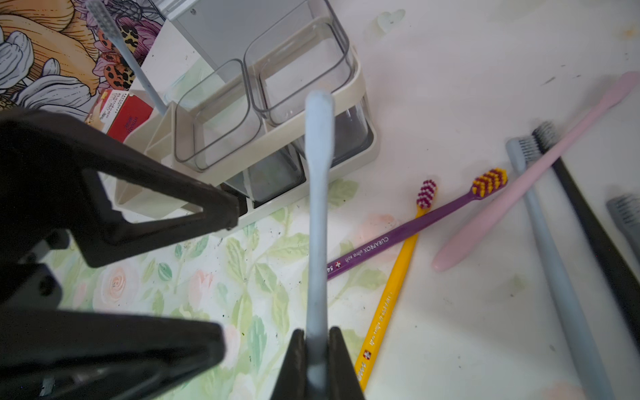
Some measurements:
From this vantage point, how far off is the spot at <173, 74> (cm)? Close to 47.1 centimetres.
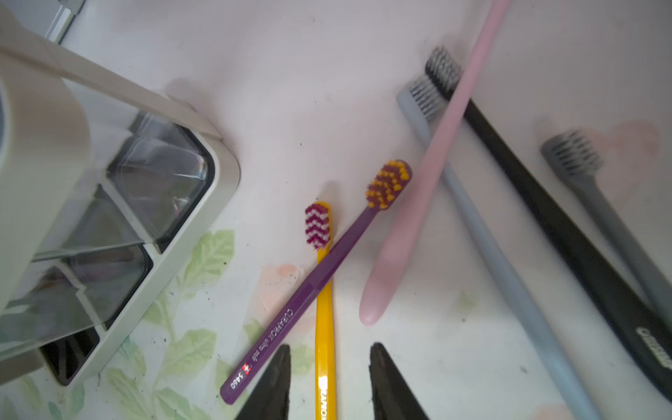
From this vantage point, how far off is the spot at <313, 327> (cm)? Close to 14.8 centimetres.
